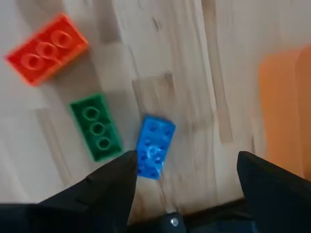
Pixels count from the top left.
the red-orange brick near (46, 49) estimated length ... 0.064 m.
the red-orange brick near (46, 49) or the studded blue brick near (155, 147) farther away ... The studded blue brick.
